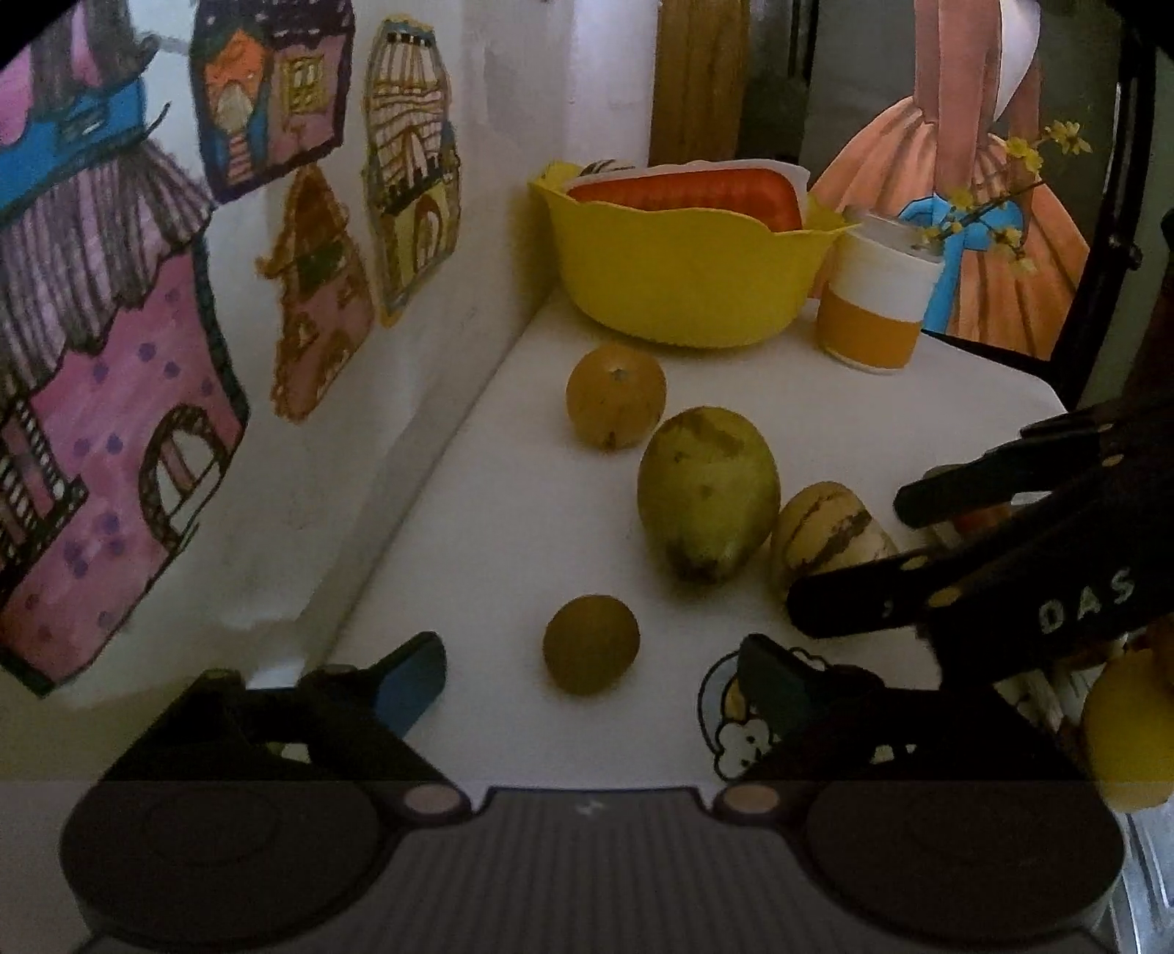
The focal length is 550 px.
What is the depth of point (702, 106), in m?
0.356
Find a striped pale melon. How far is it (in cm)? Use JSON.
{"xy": [830, 534], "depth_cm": 15.7}
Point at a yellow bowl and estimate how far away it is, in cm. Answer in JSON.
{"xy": [683, 272], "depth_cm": 27.0}
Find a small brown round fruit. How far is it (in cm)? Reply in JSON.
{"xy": [591, 644], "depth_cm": 14.9}
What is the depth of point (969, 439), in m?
0.292
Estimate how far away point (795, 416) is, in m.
0.288
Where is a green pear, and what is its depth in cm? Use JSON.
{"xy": [709, 494], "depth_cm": 16.6}
